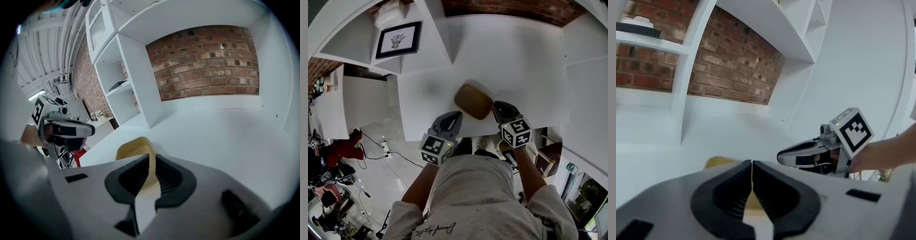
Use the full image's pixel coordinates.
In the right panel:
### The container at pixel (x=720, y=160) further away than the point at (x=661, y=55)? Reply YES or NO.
NO

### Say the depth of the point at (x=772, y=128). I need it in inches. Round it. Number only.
27

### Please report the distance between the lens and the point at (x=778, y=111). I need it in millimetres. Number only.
857

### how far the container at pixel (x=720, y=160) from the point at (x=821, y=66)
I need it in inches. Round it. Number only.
31

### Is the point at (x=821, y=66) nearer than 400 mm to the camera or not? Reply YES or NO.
NO

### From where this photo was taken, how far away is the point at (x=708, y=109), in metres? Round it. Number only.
0.50

